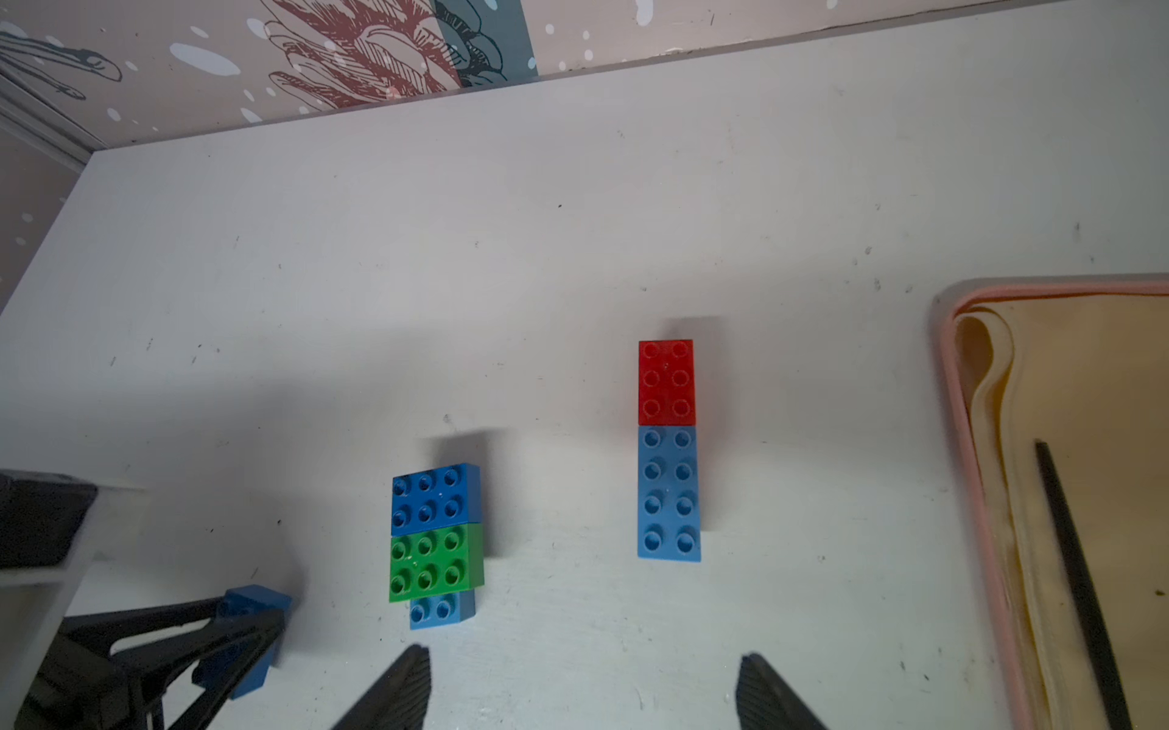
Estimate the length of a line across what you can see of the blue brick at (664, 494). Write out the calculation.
Actual size ≈ 3.1 cm
Edge pixels: (638, 494), (698, 494)
Apparent size = 698 - 638 = 60 px
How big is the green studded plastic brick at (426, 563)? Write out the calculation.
Actual size ≈ 5.2 cm
Edge pixels: (390, 570), (482, 554)
Apparent size = √((482 - 390)² + (570 - 554)²) = 93 px
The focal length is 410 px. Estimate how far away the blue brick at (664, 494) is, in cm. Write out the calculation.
Depth = focal length × actual size / apparent size = 410 × 3.1 / 60 = 21.2 cm
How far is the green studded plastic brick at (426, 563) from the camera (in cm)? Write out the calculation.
Depth = focal length × actual size / apparent size = 410 × 5.2 / 93 = 22.9 cm
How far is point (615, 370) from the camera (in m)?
0.284
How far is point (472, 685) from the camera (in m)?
0.238
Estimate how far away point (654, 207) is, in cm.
32.3
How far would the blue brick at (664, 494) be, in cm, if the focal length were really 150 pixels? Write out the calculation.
Depth = focal length × actual size / apparent size = 150 × 3.1 / 60 = 7.8 cm
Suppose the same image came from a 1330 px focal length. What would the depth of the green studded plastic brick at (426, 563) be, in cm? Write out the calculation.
Depth = focal length × actual size / apparent size = 1330 × 5.2 / 93 = 74.4 cm
